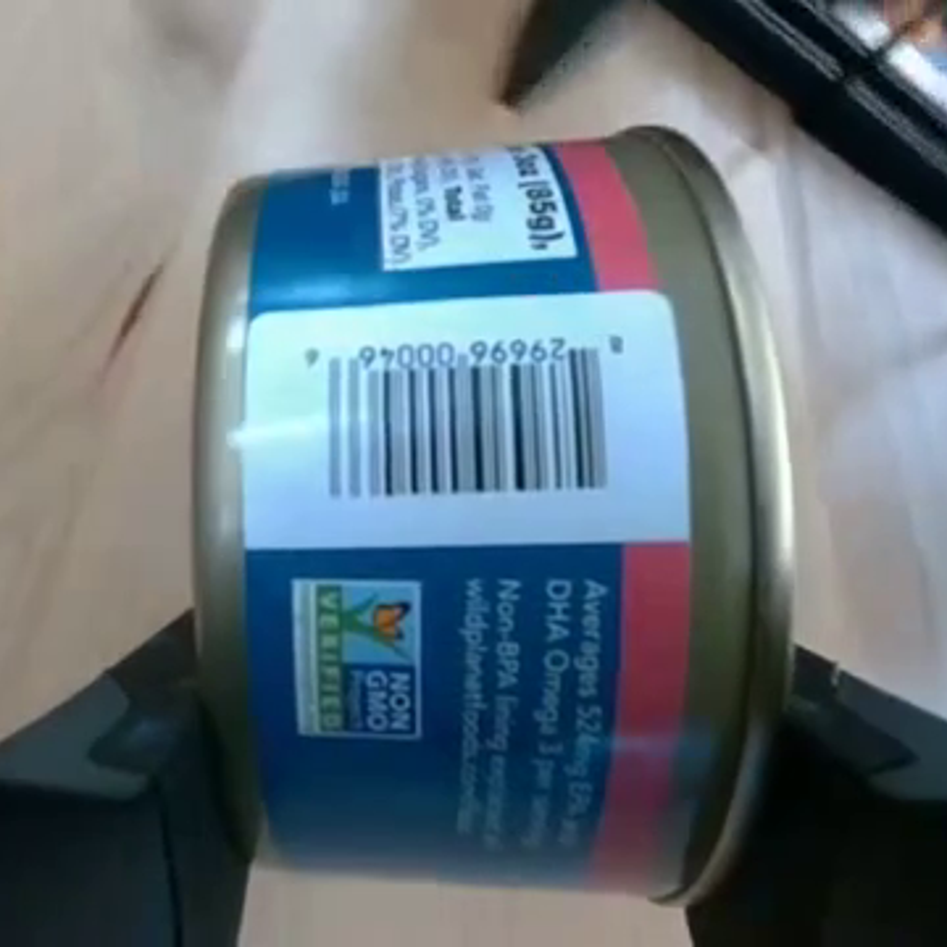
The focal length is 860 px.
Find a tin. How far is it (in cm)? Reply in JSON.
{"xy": [495, 556], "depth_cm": 6.7}
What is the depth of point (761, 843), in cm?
6.9
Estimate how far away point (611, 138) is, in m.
0.087
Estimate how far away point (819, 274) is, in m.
0.370
